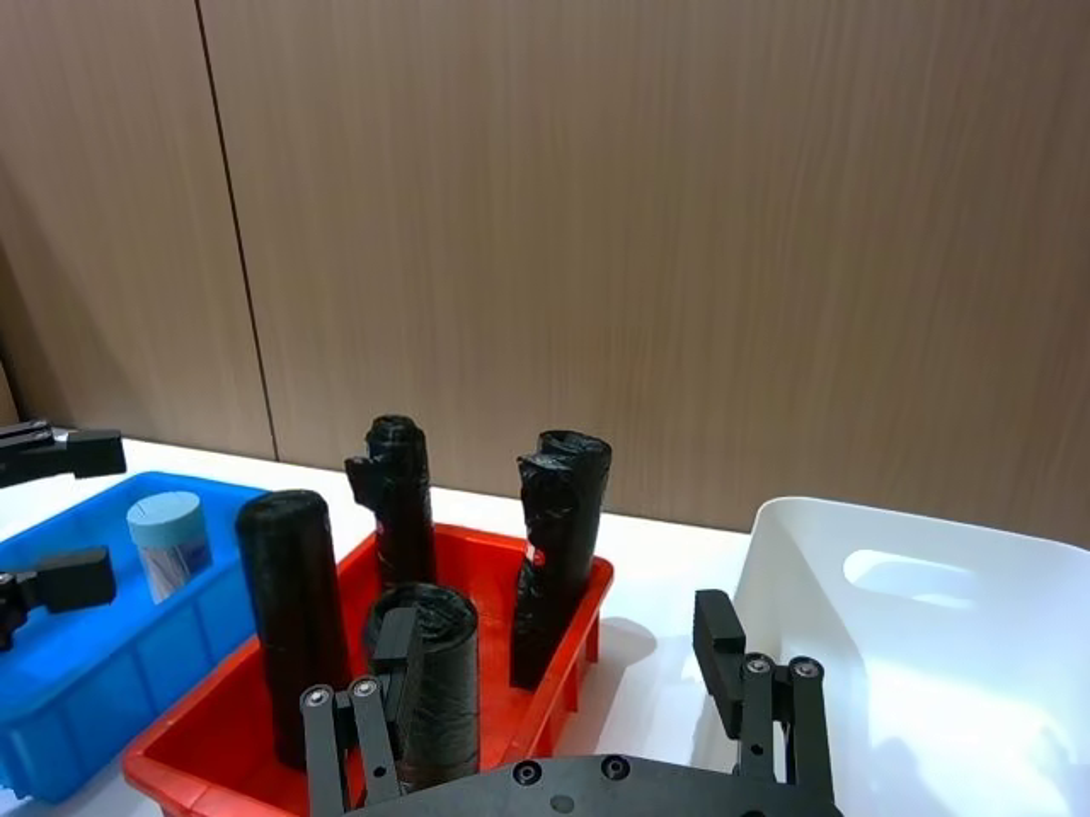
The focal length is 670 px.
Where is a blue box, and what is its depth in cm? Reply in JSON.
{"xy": [89, 676], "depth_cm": 36.2}
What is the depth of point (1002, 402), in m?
0.510
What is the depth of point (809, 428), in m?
0.564
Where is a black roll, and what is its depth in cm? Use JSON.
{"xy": [285, 545], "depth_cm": 32.8}
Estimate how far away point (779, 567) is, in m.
0.445
